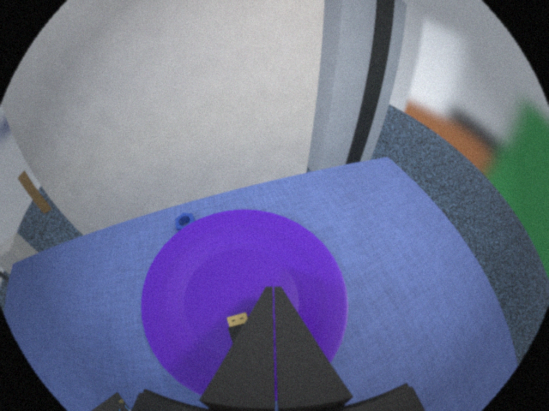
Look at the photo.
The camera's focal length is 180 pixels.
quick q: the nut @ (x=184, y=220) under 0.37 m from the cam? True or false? true
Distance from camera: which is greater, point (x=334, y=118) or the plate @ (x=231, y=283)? point (x=334, y=118)
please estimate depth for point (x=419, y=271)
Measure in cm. ~17.4 cm
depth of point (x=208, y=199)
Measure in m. ~0.255 m
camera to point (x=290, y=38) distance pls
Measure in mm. ~368 mm
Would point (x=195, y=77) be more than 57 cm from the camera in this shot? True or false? false
